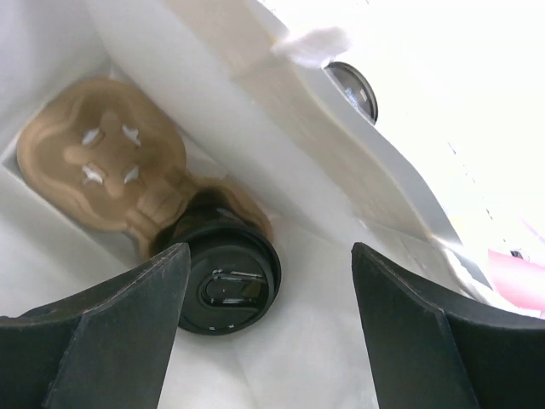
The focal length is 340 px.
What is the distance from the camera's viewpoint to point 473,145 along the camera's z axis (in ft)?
1.784

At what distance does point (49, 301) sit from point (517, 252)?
0.761 m

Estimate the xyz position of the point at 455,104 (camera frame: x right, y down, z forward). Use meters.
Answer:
(0.281, -0.160, 0.511)

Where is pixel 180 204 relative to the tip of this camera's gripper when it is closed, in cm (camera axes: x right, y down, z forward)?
(-8.7, -2.2, 17.3)

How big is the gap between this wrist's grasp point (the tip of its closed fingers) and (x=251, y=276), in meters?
0.094

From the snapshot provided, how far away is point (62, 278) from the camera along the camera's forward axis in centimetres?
28.8

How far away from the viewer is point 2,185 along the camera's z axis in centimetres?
26.8

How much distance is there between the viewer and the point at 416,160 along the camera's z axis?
508 millimetres

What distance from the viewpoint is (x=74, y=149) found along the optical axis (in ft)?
0.946

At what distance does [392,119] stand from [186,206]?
327 mm

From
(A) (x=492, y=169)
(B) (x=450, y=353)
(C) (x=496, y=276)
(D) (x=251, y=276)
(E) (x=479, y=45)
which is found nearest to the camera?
(B) (x=450, y=353)

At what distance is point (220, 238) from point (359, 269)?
4.54 inches

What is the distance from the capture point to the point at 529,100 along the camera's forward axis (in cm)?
44.5

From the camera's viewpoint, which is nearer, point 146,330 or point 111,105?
point 146,330

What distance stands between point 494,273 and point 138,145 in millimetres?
494

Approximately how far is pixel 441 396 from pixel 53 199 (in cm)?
31.2

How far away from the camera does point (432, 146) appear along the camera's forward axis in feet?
1.722

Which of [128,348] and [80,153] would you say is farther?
[80,153]

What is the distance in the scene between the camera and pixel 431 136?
0.524 metres

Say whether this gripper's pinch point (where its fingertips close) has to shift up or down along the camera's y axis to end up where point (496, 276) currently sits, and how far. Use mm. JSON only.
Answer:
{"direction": "down", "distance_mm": 78}

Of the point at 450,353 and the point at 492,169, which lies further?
the point at 492,169

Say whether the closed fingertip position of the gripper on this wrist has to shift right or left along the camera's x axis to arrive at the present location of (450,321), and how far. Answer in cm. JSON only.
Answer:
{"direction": "right", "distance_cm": 3.8}

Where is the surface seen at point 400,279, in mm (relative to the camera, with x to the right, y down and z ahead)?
(38, 21, 99)

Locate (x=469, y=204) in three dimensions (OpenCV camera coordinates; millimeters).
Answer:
(340, -6, 573)

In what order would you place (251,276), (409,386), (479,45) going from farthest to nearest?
(479,45) → (251,276) → (409,386)

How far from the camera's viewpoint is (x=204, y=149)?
0.319m

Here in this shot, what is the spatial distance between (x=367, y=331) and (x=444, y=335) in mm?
58
